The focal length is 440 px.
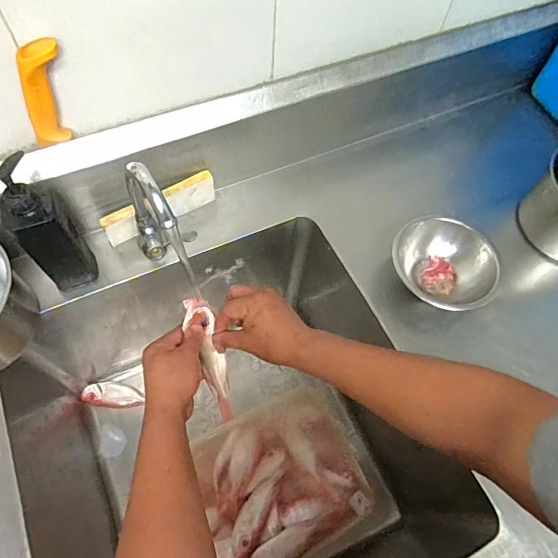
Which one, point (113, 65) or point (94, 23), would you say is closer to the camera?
point (94, 23)

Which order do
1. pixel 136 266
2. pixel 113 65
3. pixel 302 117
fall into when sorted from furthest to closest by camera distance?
pixel 302 117
pixel 136 266
pixel 113 65

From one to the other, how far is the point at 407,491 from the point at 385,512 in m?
0.07

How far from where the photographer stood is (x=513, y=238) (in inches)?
29.54

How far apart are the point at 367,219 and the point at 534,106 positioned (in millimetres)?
430

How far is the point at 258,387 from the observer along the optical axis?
936mm

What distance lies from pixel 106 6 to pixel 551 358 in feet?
2.52

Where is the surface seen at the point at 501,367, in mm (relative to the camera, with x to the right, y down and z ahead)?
(323, 127, 644)

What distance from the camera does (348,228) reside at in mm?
789

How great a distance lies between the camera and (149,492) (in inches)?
15.17

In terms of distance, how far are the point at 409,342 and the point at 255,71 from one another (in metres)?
0.45

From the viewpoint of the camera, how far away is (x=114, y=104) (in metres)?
0.56

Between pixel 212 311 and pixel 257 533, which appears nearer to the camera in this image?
pixel 212 311

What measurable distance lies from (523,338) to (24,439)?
2.392 feet

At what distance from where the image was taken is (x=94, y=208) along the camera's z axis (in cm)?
64.7

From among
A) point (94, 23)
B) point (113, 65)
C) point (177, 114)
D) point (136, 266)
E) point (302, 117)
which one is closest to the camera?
point (94, 23)

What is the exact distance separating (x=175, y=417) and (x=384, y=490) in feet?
1.86

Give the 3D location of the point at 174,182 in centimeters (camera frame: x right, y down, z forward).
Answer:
(-15.9, -14.7, 65.3)

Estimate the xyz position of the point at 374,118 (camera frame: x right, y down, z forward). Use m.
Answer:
(0.168, -0.283, 0.767)

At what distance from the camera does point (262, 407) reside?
0.84 meters

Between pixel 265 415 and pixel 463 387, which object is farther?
pixel 265 415

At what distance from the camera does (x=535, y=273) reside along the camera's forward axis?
0.73 meters

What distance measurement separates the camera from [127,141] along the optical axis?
0.60m
